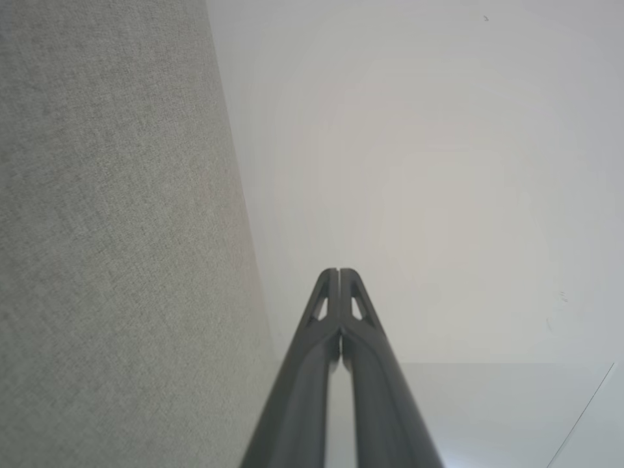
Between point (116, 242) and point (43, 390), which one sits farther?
point (116, 242)

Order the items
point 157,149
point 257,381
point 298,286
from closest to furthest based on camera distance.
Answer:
point 157,149
point 257,381
point 298,286

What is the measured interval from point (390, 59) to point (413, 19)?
5.8 centimetres

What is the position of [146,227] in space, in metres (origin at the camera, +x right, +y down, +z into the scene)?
(-0.109, -0.004, 0.222)

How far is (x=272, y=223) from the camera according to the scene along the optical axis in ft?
2.03

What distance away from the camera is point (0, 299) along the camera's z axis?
131mm

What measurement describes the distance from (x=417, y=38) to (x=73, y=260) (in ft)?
1.58

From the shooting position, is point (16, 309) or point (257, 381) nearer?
point (16, 309)

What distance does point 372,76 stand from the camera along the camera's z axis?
0.47m

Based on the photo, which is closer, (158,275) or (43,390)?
(43,390)

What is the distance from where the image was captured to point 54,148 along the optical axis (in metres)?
0.16

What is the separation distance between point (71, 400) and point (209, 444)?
173 millimetres

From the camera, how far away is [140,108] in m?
0.23

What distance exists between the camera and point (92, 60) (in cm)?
18.5

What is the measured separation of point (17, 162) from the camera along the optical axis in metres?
0.14

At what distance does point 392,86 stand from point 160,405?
0.48m

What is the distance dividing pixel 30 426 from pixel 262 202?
48.7 cm

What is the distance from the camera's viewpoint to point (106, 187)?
0.624 ft

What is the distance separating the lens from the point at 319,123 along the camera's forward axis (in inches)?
20.51

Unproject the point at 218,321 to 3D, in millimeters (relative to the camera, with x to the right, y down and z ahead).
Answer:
(-95, 89, 331)

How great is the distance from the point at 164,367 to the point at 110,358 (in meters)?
0.05

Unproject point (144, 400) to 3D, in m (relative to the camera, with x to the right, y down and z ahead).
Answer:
(-0.108, 0.107, 0.208)

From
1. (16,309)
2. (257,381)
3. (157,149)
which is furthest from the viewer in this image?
(257,381)
